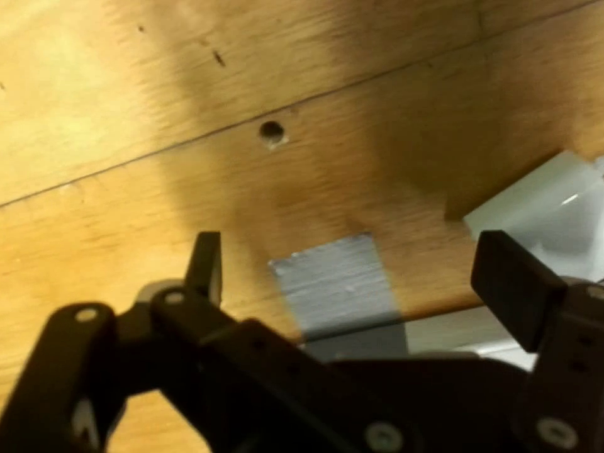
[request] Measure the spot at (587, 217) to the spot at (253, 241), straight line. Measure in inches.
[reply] Approx. 4.9 inches.
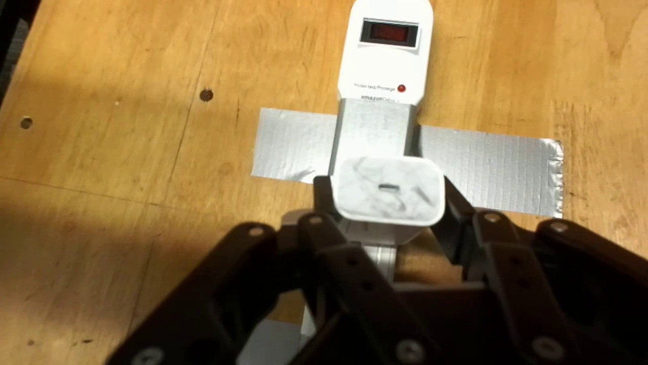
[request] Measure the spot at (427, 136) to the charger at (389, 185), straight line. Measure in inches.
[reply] Approx. 4.1 inches.
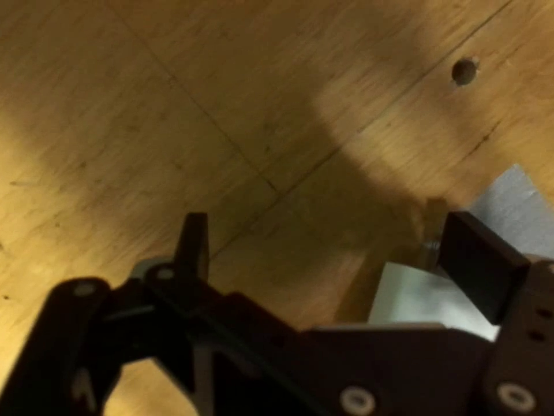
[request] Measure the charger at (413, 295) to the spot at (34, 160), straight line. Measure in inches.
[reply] Approx. 6.0 inches.
